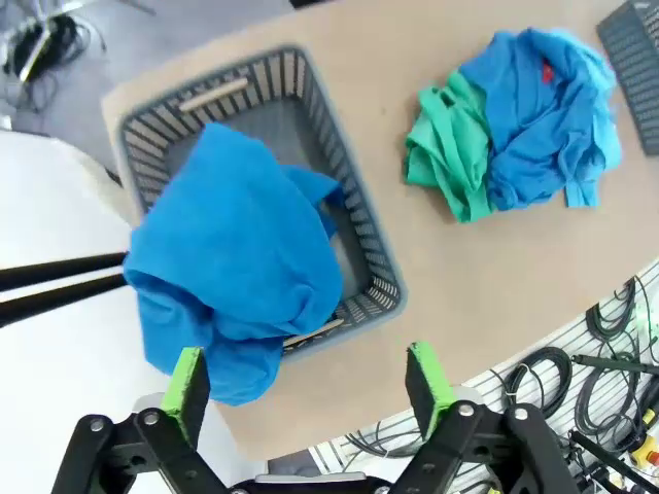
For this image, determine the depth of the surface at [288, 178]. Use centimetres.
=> 39.4 centimetres
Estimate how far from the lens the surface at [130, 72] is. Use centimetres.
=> 127.7 centimetres
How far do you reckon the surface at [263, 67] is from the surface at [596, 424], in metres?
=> 1.046 metres
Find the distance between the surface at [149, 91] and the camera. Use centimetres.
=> 45.5 centimetres
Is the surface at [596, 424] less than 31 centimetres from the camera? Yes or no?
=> no
